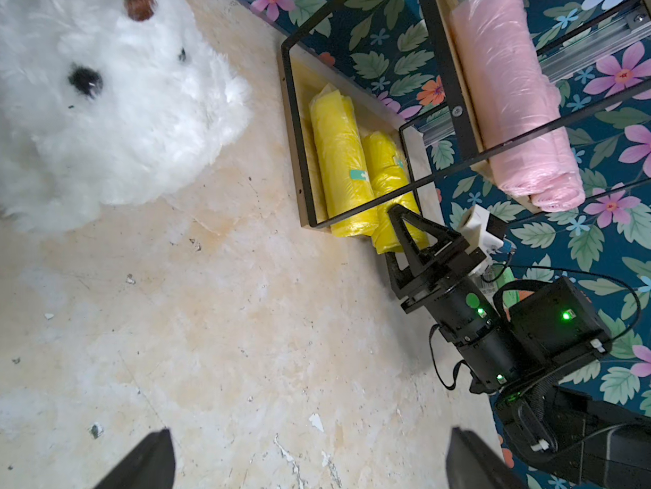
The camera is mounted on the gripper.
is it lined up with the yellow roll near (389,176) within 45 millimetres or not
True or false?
false
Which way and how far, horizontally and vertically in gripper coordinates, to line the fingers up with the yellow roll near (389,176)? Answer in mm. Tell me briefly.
It's 85 millimetres to the right and 33 millimetres down.
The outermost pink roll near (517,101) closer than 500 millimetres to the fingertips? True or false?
true
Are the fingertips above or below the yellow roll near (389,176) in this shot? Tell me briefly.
In the shot, the fingertips are below the yellow roll near (389,176).
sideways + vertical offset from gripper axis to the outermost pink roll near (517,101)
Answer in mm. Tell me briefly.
You'd move 148 millimetres to the right and 59 millimetres up.
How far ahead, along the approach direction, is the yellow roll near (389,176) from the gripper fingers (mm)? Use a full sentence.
The forward distance from the fingertips along the tool axis to the yellow roll near (389,176) is 349 millimetres.
